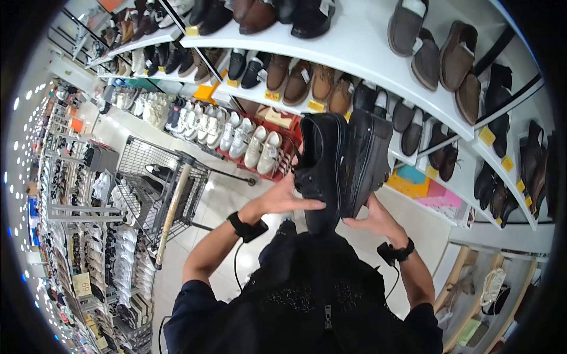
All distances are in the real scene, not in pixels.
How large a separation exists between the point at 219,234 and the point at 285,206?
0.522 feet

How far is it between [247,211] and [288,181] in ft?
0.353

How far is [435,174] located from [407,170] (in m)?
0.252

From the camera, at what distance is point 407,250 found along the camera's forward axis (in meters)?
0.322

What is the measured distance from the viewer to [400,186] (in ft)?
3.888

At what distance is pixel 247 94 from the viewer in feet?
3.018

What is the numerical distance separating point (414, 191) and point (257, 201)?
1327 millimetres

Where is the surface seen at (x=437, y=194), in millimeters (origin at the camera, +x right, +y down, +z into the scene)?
(1192, 142, 1019)

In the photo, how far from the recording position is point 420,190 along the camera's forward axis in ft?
3.588

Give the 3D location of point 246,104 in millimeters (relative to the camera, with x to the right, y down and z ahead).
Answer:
(-296, -580, 1377)

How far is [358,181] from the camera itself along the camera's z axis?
34.3 centimetres

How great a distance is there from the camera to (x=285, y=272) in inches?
12.24

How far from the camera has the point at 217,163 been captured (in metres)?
1.546

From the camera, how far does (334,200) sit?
38.1cm

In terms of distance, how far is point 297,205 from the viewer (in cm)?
35.7

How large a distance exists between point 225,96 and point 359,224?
3.793 feet

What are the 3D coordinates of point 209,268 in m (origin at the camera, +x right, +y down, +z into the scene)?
(-0.166, 0.207, 0.350)

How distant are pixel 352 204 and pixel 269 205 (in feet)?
0.573
